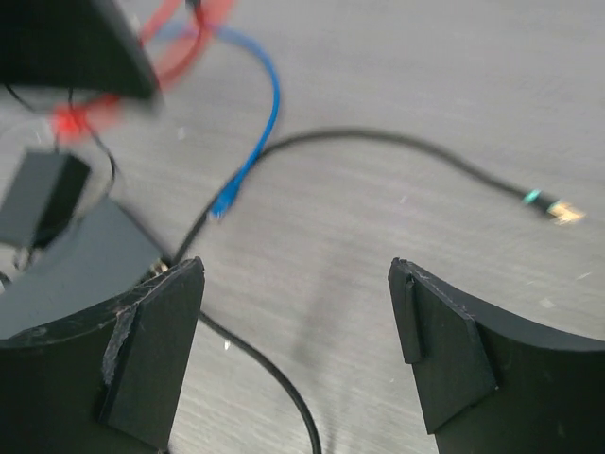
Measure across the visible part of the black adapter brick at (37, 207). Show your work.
True size ~ 10.3 cm
Opposite edges: (20, 248), (62, 152)
Size in pixels = sqrt((62 - 20)**2 + (248 - 152)**2) = 105 px
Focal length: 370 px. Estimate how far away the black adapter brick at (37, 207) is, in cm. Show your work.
Depth = focal length * true size / size in pixels = 370 * 10.3 / 105 = 36.3 cm
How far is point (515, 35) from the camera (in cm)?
38.3
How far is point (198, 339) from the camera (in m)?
0.319
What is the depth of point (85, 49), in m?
0.158
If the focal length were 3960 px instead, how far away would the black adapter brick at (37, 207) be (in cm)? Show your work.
Depth = focal length * true size / size in pixels = 3960 * 10.3 / 105 = 388.5 cm
